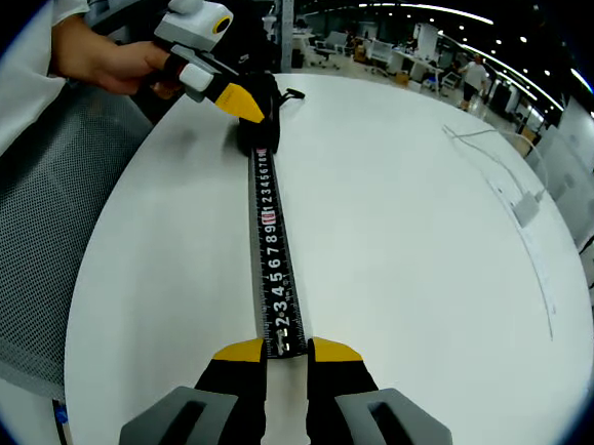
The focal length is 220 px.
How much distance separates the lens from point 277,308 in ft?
0.392

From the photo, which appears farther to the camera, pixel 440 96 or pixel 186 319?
pixel 440 96

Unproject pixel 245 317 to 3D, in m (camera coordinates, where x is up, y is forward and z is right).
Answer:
(-0.063, 0.132, -0.034)

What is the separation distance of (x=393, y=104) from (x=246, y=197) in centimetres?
40.5

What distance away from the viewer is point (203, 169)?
22.7 cm

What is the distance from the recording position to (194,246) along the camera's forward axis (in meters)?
0.161

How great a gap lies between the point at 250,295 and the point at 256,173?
0.115m

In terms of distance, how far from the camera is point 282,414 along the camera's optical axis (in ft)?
0.310

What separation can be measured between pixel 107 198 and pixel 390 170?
1.239 ft

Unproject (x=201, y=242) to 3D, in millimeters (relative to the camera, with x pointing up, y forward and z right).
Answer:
(-16, 164, -77)

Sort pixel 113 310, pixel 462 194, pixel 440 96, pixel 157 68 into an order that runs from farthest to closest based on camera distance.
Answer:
pixel 440 96 > pixel 462 194 > pixel 157 68 > pixel 113 310

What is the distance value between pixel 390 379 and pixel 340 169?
20.5cm

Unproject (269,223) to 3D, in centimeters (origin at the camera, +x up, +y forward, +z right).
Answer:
(0.0, 16.8, -2.2)

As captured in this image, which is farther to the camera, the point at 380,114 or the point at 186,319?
the point at 380,114

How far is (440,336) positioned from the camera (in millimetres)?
125

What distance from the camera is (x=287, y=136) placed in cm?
27.7

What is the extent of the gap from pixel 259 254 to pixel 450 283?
6.57 inches

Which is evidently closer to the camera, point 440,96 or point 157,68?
point 157,68

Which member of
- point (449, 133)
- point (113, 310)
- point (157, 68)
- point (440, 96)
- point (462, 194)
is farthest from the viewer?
point (440, 96)

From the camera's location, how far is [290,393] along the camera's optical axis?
105 mm

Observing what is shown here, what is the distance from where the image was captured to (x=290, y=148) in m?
0.259

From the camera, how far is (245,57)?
825 millimetres

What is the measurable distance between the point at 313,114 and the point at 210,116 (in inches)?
6.89
